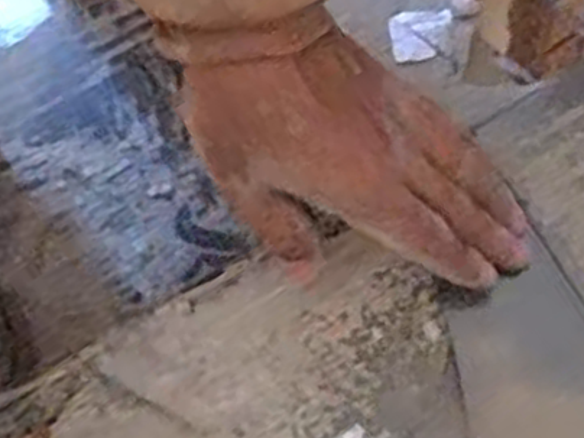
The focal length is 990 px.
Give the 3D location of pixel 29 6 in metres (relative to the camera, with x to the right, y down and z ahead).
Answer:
(-0.239, -0.200, 0.971)

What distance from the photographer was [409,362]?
437mm

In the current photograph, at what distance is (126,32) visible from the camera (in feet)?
2.388

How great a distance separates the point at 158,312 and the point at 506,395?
6.20 inches

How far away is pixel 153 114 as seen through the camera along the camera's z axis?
70.0 cm

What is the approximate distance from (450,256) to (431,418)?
0.247 ft

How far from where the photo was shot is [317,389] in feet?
1.443

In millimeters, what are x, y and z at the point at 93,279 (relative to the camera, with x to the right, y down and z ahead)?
(-122, 37, 669)

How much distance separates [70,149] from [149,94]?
0.207 feet

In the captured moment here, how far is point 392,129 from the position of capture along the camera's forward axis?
38.7 centimetres

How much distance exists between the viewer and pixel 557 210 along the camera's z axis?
1.453 feet

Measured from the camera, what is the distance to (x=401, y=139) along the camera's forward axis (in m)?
0.389

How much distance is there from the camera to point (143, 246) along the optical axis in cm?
67.0

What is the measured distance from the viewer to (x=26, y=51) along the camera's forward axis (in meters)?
0.737

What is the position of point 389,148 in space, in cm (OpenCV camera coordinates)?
(3.8, -2.8, 38.5)

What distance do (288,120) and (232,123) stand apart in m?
0.021
